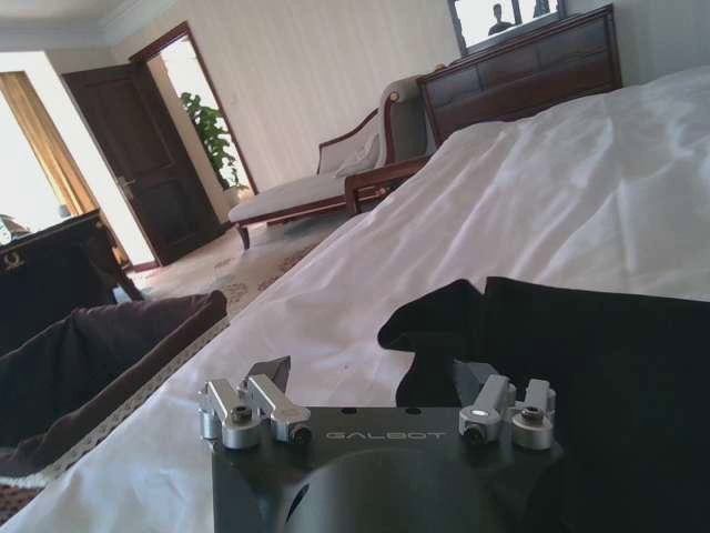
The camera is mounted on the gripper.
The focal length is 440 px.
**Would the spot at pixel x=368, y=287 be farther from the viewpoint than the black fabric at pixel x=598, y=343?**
Yes.

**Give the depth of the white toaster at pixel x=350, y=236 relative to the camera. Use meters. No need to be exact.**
I can't tell, because I don't see any white toaster.

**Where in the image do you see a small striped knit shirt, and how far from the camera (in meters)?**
I'd need a view that shows the small striped knit shirt, and this one doesn't.

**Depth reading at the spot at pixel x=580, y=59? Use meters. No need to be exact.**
2.51 m.

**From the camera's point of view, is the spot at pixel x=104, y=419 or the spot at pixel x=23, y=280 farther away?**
The spot at pixel x=23, y=280.

